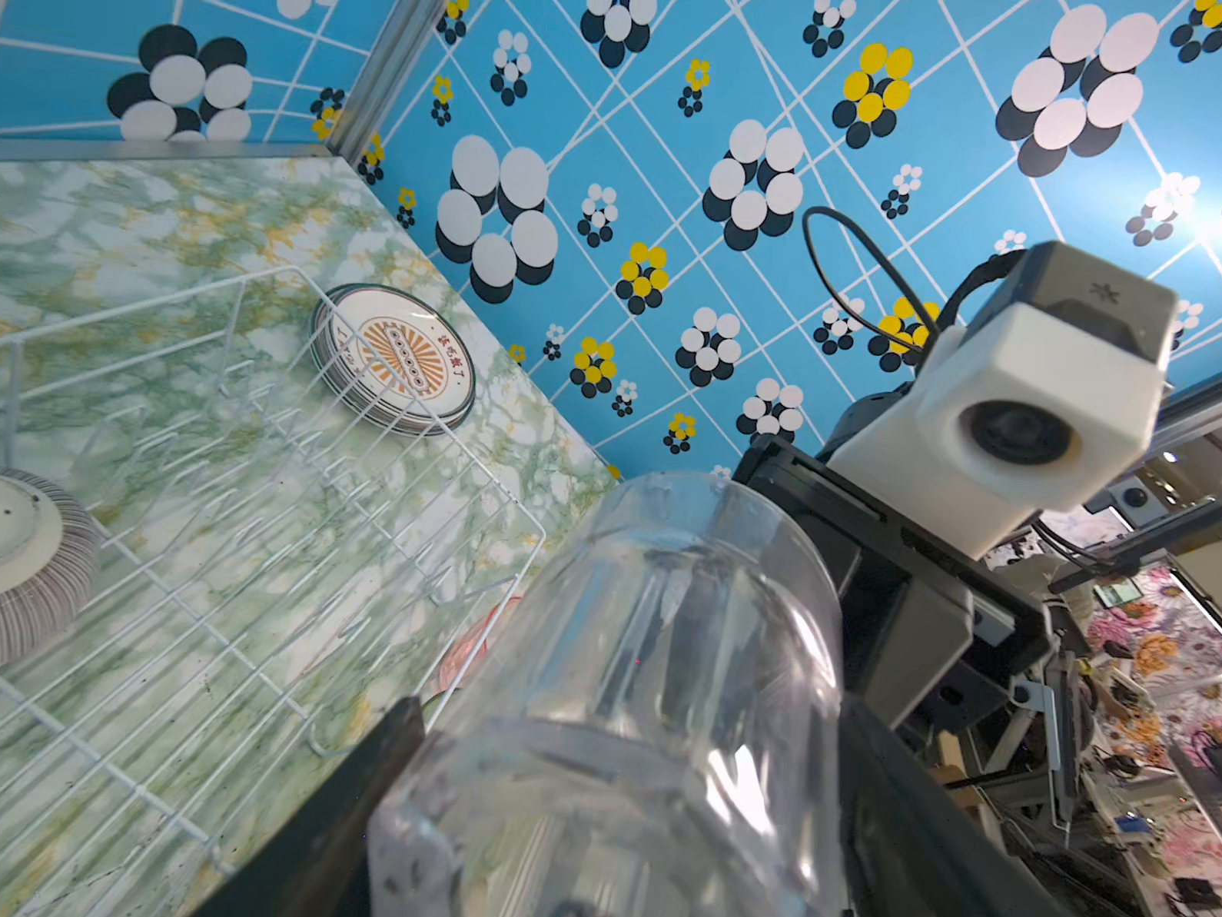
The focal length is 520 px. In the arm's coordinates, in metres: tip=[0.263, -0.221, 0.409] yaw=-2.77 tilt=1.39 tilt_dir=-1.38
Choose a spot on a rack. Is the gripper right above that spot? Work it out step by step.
Rack: at (72, 785)
Where the gripper would land: below the picture
Offset right in the picture: about -0.061 m
Offset up in the picture: about 0.064 m
Picture right, in the arm's axes = (cos(yaw), sin(yaw)) = (cos(-2.77), sin(-2.77)) = (-0.932, -0.363)
Picture up, in the arm's axes = (-sin(yaw), cos(yaw)) = (0.363, -0.932)
Move = offset right * picture right + offset up * picture up = -0.061 * (-0.932, -0.363) + 0.064 * (0.363, -0.932) = (0.080, -0.038) m
New position = tip + move = (0.263, -0.221) + (0.080, -0.038) = (0.343, -0.259) m
Distance to move = sqrt(0.080^2 + (-0.038)^2) = 0.089 m
Lined up (within 0.02 m)? 0.089 >= 0.02, so no
